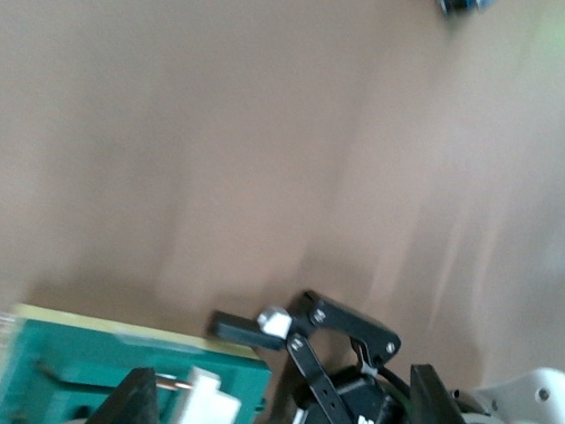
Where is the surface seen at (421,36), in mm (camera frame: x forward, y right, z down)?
(275, 90, -114)

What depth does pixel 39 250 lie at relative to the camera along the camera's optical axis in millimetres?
195

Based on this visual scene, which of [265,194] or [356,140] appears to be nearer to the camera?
[265,194]

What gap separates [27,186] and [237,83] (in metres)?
0.11

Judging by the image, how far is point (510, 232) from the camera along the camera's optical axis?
35.9 centimetres

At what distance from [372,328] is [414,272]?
3.59 inches

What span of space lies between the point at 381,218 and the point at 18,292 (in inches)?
8.09

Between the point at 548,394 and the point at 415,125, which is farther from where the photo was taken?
the point at 415,125

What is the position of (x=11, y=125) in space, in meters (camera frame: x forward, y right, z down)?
(0.183, -0.110, -0.035)

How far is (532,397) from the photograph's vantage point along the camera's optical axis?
234mm

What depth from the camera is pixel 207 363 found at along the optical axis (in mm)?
211

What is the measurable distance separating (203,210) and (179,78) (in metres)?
0.07

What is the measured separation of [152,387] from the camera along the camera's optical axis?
148 millimetres

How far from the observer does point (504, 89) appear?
1.063 feet

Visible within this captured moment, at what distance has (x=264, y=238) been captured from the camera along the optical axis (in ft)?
0.81

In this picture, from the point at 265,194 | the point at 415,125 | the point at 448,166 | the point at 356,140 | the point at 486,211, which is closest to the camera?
the point at 265,194

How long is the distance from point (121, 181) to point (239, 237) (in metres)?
0.07

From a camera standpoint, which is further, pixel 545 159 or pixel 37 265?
pixel 545 159

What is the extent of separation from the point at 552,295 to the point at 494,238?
0.13 meters

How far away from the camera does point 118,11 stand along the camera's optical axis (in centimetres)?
19.3

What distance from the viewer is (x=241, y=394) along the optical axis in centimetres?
22.3

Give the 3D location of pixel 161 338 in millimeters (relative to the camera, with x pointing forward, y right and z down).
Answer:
(215, -59, 62)

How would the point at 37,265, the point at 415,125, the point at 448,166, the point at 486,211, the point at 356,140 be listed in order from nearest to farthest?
the point at 37,265
the point at 356,140
the point at 415,125
the point at 448,166
the point at 486,211
